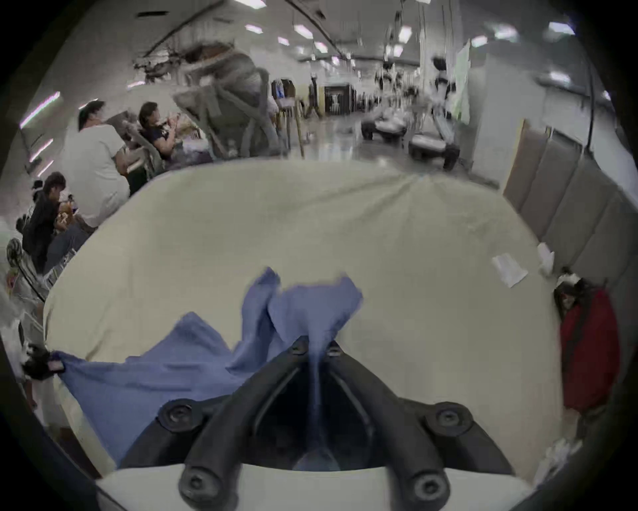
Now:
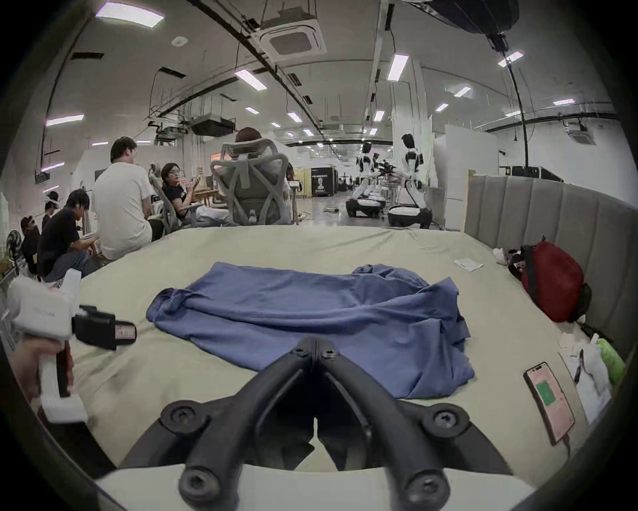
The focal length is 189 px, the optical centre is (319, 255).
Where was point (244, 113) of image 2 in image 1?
[244, 33]
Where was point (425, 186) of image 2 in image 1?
[455, 119]
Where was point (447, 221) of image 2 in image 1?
[476, 163]
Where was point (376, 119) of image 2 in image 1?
[401, 39]
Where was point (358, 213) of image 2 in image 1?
[375, 135]
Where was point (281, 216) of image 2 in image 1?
[270, 144]
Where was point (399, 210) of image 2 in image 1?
[422, 140]
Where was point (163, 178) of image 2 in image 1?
[142, 122]
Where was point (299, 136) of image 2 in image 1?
[311, 52]
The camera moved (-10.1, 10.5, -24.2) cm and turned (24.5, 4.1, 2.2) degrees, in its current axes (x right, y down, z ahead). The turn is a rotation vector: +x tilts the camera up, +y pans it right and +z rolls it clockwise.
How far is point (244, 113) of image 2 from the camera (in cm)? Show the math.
Match in image 1: (244, 33)
Lens distortion: too large to triangulate
Depth ≈ 561.3 cm
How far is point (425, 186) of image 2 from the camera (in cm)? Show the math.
Match in image 1: (455, 119)
Lens distortion: too large to triangulate
Depth ≈ 277.7 cm
